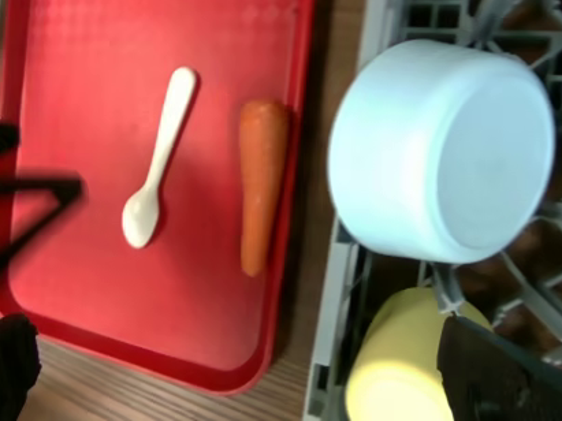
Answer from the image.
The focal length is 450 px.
If the orange carrot slid into the smooth yellow cup, which way would the smooth yellow cup get knocked from the camera's view, right or left? -> right
If this photo were flipped upside down, would the orange carrot appear above the smooth yellow cup? -> no
Turned a quarter turn counterclockwise, would the orange carrot sit above the smooth yellow cup in the picture? -> no
Counting pixel rows from the top of the image, which of the orange carrot or the smooth yellow cup has the lower row index? -> the orange carrot
Would the orange carrot lead if the orange carrot and the smooth yellow cup got reeled in toward the camera together? -> no
